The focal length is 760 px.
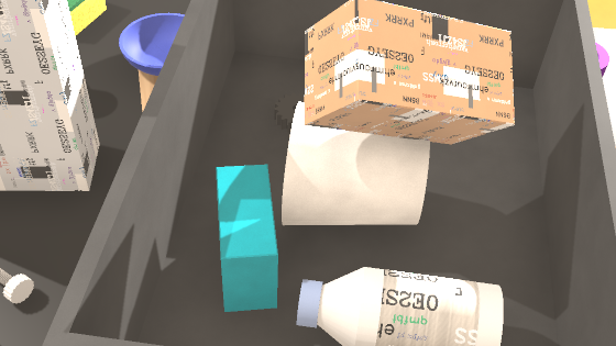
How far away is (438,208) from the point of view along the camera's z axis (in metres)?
0.59

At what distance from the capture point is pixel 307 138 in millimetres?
513

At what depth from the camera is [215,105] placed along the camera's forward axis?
0.66 m

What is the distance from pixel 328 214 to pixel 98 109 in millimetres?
248

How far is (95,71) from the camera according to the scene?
27.18 inches

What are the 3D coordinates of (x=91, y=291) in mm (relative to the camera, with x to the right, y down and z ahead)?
(-113, 62, 396)

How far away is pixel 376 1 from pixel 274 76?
0.828ft

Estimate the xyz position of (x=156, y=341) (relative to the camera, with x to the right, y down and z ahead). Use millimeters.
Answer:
(-100, 111, 500)

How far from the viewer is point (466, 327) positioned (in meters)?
0.46

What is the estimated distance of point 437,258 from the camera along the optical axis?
55.7cm

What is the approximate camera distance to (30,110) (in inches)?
20.84

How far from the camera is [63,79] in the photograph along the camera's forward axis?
51.7cm

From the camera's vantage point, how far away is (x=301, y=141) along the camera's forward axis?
0.51 metres

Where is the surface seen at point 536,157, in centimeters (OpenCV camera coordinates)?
(19.3, -1.3, 63.5)
